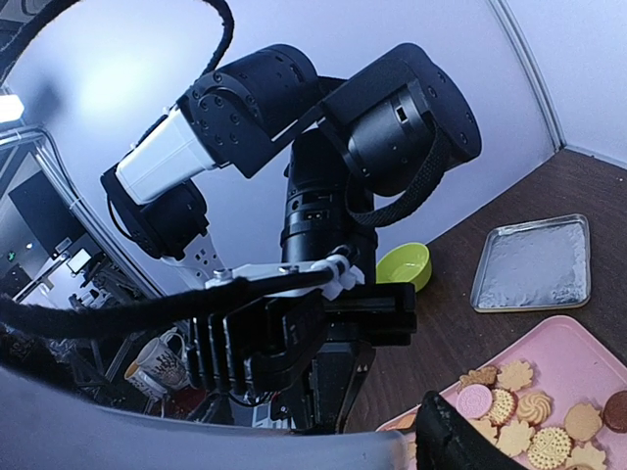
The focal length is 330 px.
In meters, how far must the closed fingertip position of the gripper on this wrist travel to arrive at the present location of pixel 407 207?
0.105

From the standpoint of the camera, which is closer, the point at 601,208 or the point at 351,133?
the point at 351,133

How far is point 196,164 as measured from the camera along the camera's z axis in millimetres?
240

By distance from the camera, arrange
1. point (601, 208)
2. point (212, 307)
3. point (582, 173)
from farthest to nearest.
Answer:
point (582, 173) → point (601, 208) → point (212, 307)

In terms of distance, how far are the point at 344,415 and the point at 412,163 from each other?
0.442 ft

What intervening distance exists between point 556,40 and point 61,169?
1086 mm

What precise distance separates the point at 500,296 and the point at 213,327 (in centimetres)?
47.0

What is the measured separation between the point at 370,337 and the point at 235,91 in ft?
0.514

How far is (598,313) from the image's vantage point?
304 mm

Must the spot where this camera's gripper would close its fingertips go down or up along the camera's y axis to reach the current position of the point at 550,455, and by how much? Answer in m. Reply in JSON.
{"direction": "down", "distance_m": 0.164}

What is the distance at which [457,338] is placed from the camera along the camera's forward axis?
0.436 m

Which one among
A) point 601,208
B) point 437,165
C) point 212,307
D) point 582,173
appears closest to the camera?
point 212,307

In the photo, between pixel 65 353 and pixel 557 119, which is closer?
pixel 557 119

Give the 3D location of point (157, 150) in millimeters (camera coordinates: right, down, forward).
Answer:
(-136, -69, 253)

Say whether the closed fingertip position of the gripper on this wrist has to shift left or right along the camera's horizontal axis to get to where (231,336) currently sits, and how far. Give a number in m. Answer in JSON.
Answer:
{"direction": "left", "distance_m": 0.024}

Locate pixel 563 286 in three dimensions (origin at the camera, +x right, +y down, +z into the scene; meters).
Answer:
(0.341, 0.076, 0.371)

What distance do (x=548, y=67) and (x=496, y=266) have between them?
17.70 inches

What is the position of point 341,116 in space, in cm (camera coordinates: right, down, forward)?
(1.2, -6.0, 16.5)

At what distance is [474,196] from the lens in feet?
2.266

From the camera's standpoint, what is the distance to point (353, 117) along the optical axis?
0.162 metres

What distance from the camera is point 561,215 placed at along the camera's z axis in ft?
1.527

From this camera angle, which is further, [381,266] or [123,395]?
[123,395]

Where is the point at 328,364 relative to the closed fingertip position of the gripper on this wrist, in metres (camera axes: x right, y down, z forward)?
(0.003, 0.008, 0.056)

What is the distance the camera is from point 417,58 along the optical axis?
0.144 metres

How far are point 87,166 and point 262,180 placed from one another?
0.409m

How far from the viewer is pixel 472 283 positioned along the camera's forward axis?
49.9 cm

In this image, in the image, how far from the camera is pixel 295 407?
152mm
